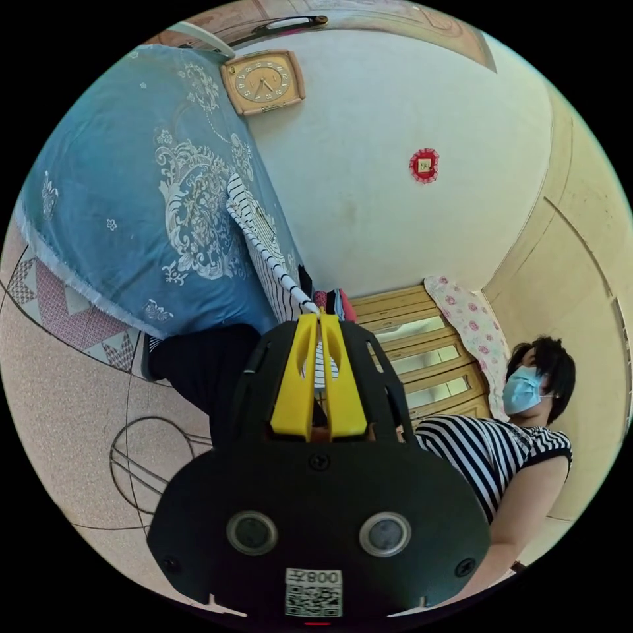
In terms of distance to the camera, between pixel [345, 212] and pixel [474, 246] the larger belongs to pixel [474, 246].
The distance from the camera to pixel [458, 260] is 188 cm.
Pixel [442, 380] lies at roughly 169 cm from the camera.
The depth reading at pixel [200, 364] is 42 cm.
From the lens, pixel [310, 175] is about 101 cm away.
